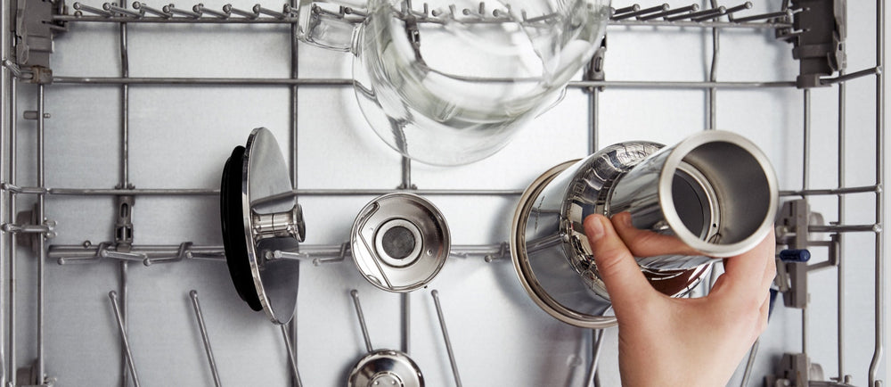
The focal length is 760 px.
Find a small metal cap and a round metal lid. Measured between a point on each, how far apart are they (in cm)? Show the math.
Small metal cap: pixel (400, 242), depth ≈ 49.0 cm
Round metal lid: pixel (240, 231), depth ≈ 42.2 cm
Difference in the image plane ≈ 8.6 cm
Depth difference = 49.0 - 42.2 = 6.8 cm
Straight-line distance = √(difference in the image plane² + depth difference²) = √(8.6² + 6.8²) = 11.0 cm
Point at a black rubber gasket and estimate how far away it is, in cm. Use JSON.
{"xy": [236, 230], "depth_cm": 42.3}
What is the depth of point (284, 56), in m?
0.49
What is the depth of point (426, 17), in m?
0.29
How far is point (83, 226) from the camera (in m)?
0.49
